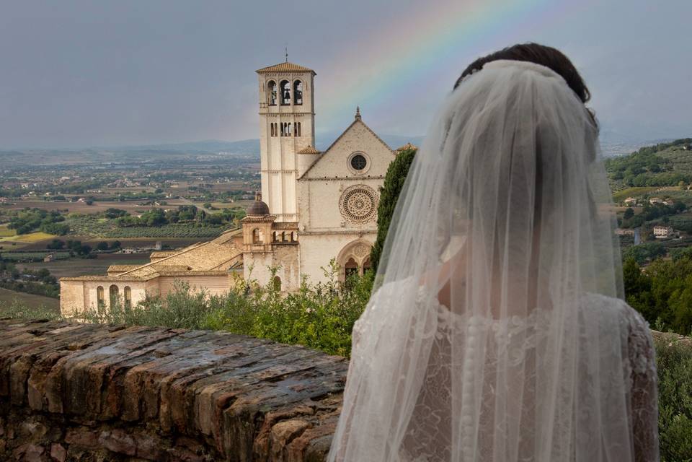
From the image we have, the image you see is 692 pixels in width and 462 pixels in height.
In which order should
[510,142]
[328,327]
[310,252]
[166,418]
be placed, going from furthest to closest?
[310,252] > [328,327] > [166,418] > [510,142]

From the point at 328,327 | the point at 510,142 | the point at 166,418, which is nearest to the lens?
the point at 510,142

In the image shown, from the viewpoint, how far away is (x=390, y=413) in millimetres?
1551

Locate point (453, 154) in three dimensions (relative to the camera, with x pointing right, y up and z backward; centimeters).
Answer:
(23, 16, -152)

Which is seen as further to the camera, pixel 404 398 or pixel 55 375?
pixel 55 375

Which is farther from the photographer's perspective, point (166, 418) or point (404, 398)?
point (166, 418)

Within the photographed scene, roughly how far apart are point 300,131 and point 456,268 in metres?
41.2

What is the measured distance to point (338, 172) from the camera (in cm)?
3234

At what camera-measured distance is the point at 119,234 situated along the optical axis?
5941cm

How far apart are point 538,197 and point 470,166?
157 millimetres

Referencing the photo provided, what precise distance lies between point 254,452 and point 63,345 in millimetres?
1663

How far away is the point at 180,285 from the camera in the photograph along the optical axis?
8.46 meters

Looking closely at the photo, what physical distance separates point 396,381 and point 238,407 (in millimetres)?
1301

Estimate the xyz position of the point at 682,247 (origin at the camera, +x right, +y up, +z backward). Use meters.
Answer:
(12.79, -0.64, -27.09)

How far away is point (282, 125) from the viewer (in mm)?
42344

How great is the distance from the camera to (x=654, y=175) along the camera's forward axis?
3897 cm

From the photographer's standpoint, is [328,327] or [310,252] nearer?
[328,327]

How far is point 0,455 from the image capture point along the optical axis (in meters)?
3.50

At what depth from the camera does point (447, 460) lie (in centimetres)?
153

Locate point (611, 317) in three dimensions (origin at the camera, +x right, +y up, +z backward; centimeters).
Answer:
(54, -18, -145)

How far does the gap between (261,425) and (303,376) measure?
508 millimetres

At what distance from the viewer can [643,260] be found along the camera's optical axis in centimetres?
2503

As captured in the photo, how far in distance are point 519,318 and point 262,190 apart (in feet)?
142
